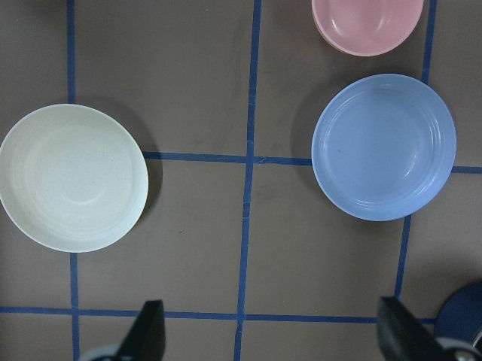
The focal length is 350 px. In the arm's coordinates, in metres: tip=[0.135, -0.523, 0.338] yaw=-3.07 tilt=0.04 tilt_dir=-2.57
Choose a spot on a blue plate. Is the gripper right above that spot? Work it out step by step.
Blue plate: at (384, 147)
Where the gripper would land: (242, 199)
Gap right in the picture ≈ 0.202 m
Gap up in the picture ≈ 0.071 m
Picture right, in the arm's axes = (cos(yaw), sin(yaw)) = (cos(-3.07), sin(-3.07)) = (-0.997, -0.072)
Picture up, in the arm's axes = (-sin(yaw), cos(yaw)) = (0.072, -0.997)
Move = gap right * picture right + gap up * picture up = 0.202 * (-0.997, -0.072) + 0.071 * (0.072, -0.997) = (-0.196, -0.085) m
Goal = tip + move = (0.135, -0.523) + (-0.196, -0.085) = (-0.061, -0.608) m
Distance to move = sqrt((-0.196)^2 + (-0.085)^2) = 0.214 m
Lined up (within 0.02 m)? 0.214 >= 0.02, so no
